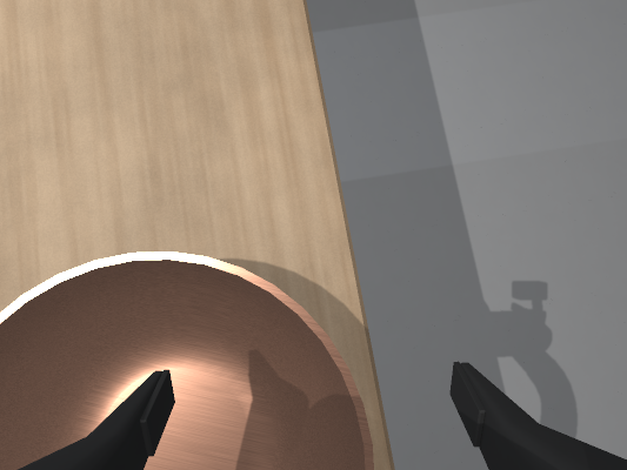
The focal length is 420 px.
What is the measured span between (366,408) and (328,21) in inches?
50.27

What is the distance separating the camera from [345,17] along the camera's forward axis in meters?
1.251

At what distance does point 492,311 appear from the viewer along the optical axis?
1130mm

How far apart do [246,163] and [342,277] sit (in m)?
0.068

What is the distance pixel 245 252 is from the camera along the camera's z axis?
0.186 metres

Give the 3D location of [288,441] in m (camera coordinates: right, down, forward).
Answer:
(-0.010, 0.082, 0.167)

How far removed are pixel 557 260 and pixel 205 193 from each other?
1213 millimetres

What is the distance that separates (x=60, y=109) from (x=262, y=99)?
9.2 centimetres

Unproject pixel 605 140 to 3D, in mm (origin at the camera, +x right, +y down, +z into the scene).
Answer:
(846, -275, 1232)

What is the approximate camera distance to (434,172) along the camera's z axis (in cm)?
118.6

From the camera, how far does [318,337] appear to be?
14.6 centimetres

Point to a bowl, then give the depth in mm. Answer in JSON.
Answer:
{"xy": [232, 383], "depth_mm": 173}

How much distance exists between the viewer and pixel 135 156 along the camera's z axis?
0.191 metres

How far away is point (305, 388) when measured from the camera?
0.163 m

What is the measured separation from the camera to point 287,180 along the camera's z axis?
19.3 cm
